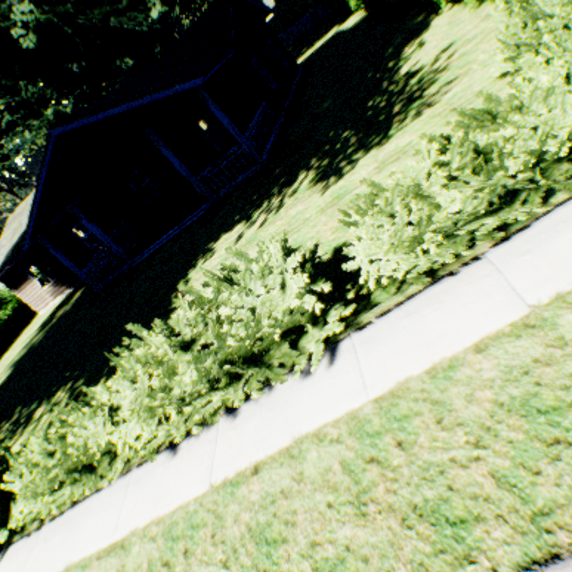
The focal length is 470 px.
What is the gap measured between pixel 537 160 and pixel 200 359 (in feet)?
15.0

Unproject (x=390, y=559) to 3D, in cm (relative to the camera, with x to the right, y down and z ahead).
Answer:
(76, 202, 373)

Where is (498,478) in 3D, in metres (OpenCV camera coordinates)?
(1.51, 1.37, 3.64)

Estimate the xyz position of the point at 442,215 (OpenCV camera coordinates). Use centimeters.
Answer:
(179, -84, 563)

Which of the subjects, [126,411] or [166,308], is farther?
[166,308]

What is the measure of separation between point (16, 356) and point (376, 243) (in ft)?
77.7

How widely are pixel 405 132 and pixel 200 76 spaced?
25.6ft

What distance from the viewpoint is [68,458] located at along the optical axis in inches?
297

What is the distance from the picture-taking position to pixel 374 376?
5.23 meters

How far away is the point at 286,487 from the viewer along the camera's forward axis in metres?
4.92

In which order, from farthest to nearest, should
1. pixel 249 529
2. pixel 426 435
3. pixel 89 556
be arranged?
pixel 89 556 → pixel 249 529 → pixel 426 435

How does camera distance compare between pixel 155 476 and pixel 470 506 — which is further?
pixel 155 476

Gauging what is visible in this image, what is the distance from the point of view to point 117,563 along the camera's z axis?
582 cm

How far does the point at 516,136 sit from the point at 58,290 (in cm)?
2816

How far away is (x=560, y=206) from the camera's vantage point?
17.1ft

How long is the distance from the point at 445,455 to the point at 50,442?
22.3 ft

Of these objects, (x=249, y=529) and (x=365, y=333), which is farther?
(x=365, y=333)

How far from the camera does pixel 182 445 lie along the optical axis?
678 cm

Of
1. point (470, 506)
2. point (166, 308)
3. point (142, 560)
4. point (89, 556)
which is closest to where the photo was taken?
point (470, 506)

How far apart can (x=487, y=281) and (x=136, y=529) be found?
5171 mm

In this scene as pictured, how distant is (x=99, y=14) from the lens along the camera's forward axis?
87.6 feet

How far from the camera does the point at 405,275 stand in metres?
5.83

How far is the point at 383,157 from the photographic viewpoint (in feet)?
32.0
